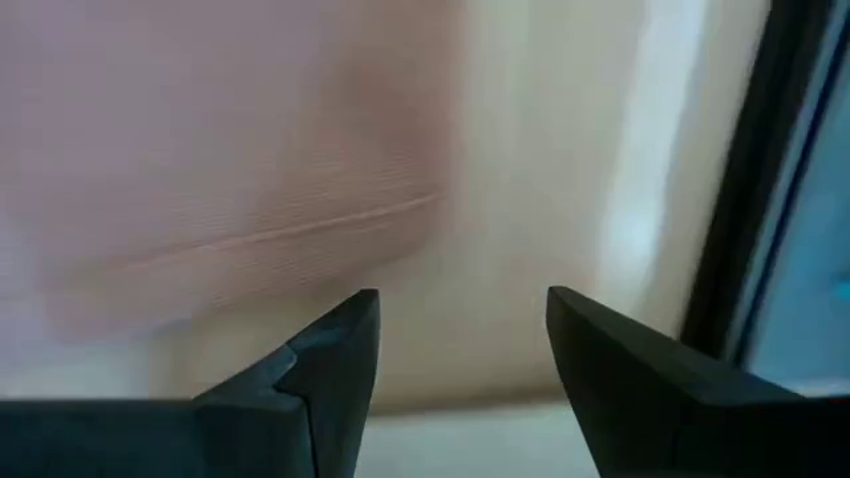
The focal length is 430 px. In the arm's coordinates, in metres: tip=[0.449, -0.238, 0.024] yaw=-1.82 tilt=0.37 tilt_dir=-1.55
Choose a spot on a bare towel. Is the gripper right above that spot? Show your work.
Bare towel: at (226, 128)
Where the gripper would land: (433, 282)
Offset right in the image ≈ -0.052 m
Offset up in the image ≈ 0.046 m
Image right, in the arm's axes = (cos(yaw), sin(yaw)) = (cos(-1.82), sin(-1.82)) = (-0.247, -0.969)
Image up, in the arm's axes = (-sin(yaw), cos(yaw)) = (0.969, -0.247)
Move = offset right * image right + offset up * image up = -0.052 * (-0.247, -0.969) + 0.046 * (0.969, -0.247) = (0.057, 0.039) m
Target = tip + move = (0.449, -0.238) + (0.057, 0.039) = (0.506, -0.199) m
Distance to move = sqrt(0.057^2 + 0.039^2) = 0.069 m
Lined up (within 0.02 m)? 0.069 >= 0.02, so no
